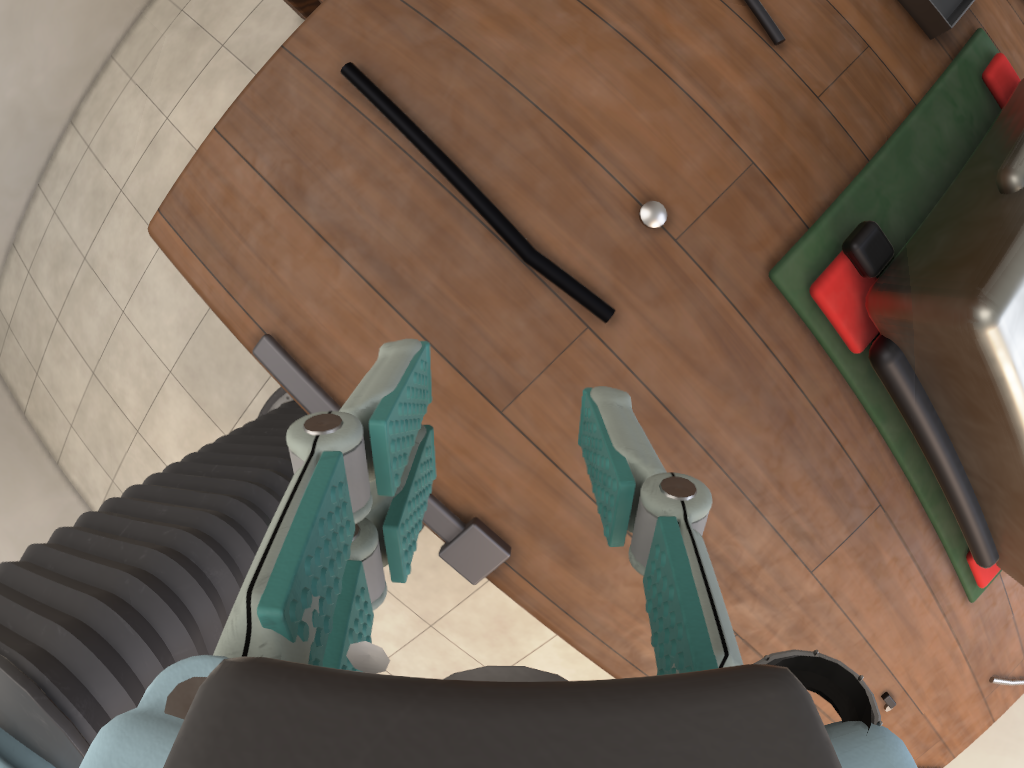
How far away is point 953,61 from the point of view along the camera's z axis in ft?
1.327

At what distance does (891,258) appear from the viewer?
0.433m

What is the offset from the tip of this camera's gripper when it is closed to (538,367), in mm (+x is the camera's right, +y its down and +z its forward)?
(29, -33, 405)

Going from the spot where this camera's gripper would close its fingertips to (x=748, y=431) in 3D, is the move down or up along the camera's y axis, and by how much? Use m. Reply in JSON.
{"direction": "down", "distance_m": 0.038}

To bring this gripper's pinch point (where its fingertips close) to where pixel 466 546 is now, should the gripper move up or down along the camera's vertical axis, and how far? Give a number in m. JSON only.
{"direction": "down", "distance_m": 0.168}

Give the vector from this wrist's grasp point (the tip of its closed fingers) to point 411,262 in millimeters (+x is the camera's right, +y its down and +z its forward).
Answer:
(-104, -144, 391)

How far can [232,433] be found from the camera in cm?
90.9

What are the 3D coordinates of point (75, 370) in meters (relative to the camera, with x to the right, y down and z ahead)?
(-1.663, -0.051, 1.458)

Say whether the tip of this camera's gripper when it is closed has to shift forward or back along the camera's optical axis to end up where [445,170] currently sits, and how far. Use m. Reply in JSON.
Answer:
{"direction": "forward", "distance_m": 0.353}

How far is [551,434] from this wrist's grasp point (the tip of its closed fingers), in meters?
0.423

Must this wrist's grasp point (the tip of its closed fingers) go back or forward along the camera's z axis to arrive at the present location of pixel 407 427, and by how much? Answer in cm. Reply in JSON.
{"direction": "back", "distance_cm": 2.0}

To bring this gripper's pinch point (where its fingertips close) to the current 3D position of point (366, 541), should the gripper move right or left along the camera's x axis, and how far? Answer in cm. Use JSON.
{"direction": "left", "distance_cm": 2.9}

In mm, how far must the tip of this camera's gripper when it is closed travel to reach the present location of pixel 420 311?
422

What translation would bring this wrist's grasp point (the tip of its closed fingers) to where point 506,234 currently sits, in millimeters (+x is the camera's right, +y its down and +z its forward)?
(-4, -164, 362)

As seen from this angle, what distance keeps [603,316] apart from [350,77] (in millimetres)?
377

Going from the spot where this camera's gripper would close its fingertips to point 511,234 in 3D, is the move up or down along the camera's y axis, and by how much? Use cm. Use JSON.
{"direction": "up", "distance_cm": 16.4}

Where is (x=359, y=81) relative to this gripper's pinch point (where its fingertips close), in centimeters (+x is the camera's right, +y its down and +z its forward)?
(-16.2, -34.1, 33.6)

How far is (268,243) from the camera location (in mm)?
527
